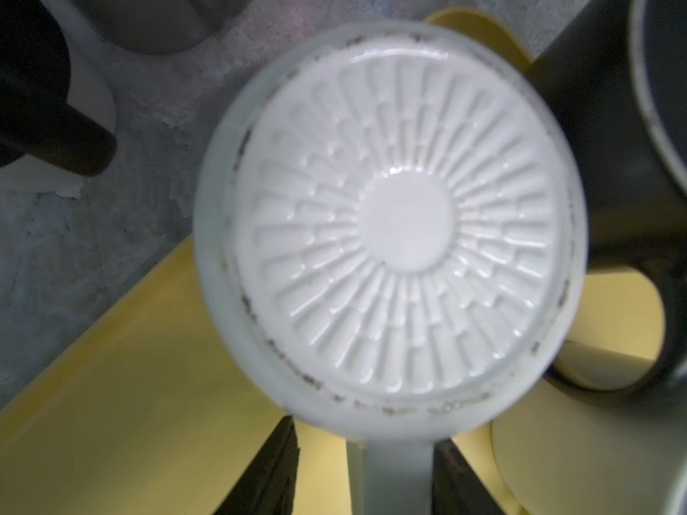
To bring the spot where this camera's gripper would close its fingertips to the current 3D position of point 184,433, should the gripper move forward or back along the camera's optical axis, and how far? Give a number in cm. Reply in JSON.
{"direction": "forward", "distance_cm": 4.2}

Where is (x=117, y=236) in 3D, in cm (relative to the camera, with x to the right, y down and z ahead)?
(-10.7, -0.9, 14.4)

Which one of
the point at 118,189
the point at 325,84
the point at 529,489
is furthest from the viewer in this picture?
the point at 118,189

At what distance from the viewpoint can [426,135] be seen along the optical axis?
60mm

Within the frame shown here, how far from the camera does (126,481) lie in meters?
0.13

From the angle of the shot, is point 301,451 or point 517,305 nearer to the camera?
point 517,305

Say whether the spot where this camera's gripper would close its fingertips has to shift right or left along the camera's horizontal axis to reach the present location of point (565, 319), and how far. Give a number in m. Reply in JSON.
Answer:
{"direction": "right", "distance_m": 0.044}

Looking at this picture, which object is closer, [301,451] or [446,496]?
[446,496]

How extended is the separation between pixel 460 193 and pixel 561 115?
0.130 feet

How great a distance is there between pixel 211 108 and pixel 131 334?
4.28 inches

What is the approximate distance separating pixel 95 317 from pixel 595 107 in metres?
0.20

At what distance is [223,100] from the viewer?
0.15m

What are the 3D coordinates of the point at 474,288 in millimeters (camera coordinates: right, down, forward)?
(28, 6, 59)

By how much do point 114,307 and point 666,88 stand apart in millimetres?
184

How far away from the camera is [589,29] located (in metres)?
0.07

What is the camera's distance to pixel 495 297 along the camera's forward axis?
59 mm

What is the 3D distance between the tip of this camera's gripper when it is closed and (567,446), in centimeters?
7.9

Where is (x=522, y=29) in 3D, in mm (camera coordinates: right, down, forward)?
(104, -123, 165)

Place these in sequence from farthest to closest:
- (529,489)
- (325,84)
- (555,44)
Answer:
(529,489) > (555,44) > (325,84)

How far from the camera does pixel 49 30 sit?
116mm

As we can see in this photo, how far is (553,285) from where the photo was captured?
60 millimetres

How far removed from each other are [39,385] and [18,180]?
0.262ft

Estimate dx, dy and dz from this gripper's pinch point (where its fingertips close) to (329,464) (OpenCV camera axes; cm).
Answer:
(-1.0, 4.0, 4.4)

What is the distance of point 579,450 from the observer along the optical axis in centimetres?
9.5

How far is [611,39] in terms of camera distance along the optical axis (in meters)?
0.06

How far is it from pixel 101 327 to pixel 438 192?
0.479 feet

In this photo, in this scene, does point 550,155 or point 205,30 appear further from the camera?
point 205,30
